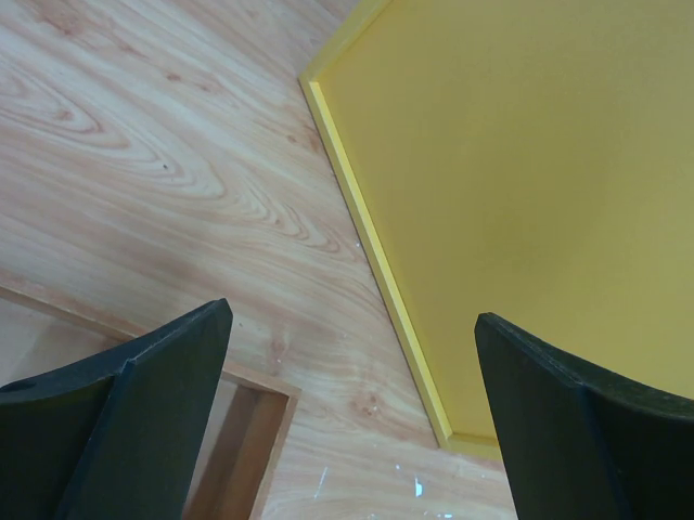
**depth of the spot at pixel (351, 429)
Use millimetres.**
322 millimetres.

**Given the spot at pixel (512, 482) and the spot at pixel (36, 62), return the one farther from the camera.**
The spot at pixel (36, 62).

**the depth at the spot at pixel (127, 291)? Use millimetres.**
253 millimetres.

**How much distance separates the camera from the spot at pixel (618, 376)? Use millimetres.**
90 millimetres.

**Work out how far the spot at pixel (548, 385) is from the spot at pixel (351, 429). Use millimetres.**
254 millimetres.

**Depth of the spot at pixel (548, 385) from the viewer? Use millimetres.**
92 millimetres.

**What is the depth value of the spot at pixel (104, 439)? Use millimetres.**
76 millimetres.

**Measure the straight-line distance from the spot at pixel (127, 291) to the spot at pixel (104, 439). Use millimetres.**
199 millimetres.

